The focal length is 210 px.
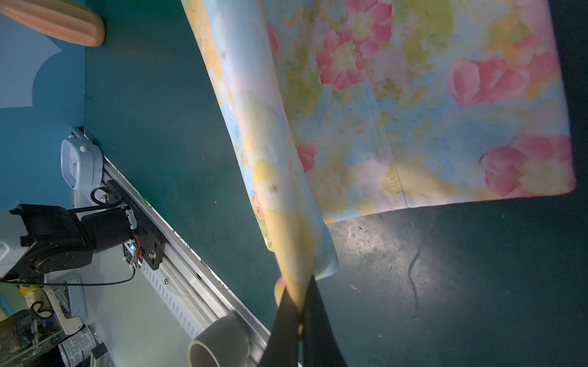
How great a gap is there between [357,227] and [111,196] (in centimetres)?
47.9

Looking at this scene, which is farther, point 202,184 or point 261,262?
point 202,184

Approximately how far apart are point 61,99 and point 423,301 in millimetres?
743

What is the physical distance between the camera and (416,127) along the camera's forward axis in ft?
0.50

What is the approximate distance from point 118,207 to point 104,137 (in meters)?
0.15

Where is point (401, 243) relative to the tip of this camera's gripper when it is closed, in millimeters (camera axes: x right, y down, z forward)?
(84, 0, 74)

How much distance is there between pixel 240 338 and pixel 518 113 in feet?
1.10

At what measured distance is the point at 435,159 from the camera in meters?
0.15

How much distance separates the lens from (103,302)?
0.56m

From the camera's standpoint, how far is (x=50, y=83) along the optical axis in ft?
1.46

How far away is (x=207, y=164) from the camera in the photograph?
0.27m

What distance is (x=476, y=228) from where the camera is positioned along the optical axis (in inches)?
5.63

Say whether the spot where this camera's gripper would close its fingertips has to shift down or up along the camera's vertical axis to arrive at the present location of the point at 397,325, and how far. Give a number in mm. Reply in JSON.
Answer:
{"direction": "down", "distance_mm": 69}

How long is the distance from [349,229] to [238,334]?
0.20 metres

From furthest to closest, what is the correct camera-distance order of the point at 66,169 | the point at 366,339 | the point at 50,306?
the point at 50,306 > the point at 66,169 > the point at 366,339

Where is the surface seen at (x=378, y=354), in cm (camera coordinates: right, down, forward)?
(7.9, 15.4, 19.0)

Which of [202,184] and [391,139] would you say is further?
[202,184]

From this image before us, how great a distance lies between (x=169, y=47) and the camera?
0.923 ft

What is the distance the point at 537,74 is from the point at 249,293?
315mm

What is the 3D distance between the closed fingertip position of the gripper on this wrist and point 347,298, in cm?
12.8

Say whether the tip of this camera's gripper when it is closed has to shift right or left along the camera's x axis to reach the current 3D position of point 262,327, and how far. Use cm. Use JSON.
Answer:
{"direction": "left", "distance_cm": 4.4}

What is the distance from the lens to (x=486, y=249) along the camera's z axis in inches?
5.59

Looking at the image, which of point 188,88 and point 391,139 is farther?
point 188,88

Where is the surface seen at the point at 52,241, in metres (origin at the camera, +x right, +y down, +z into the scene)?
(-0.340, 0.085, 0.290)

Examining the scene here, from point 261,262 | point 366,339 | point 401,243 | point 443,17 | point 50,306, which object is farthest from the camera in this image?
point 50,306

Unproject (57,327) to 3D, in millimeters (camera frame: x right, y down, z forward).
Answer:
(-707, 423, 619)

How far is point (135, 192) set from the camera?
39.0cm
